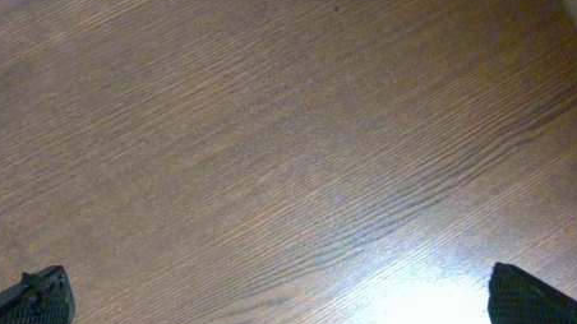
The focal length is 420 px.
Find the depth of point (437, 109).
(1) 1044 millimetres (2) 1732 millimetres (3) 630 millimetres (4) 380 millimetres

(4)

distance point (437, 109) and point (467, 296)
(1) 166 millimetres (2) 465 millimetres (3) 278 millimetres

(1)

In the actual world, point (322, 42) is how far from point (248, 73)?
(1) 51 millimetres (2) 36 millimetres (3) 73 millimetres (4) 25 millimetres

(3)

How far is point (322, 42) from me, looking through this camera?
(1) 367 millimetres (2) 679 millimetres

(1)

